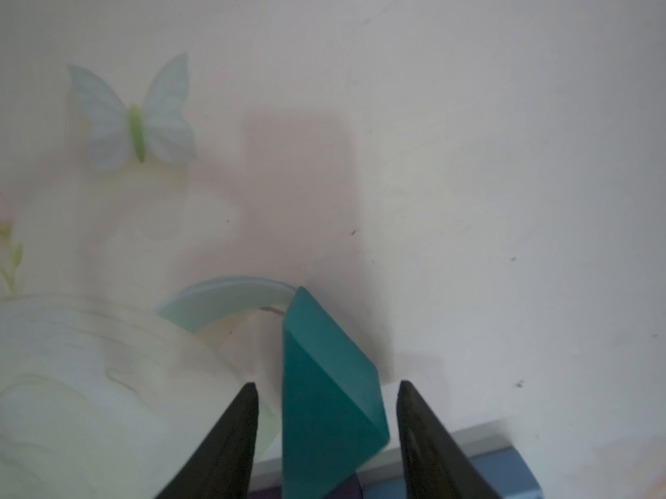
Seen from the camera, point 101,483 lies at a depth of one hundred twenty-two millimetres.
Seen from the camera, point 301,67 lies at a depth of eighty-seven millimetres.
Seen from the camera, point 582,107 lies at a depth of eighty-six millimetres.
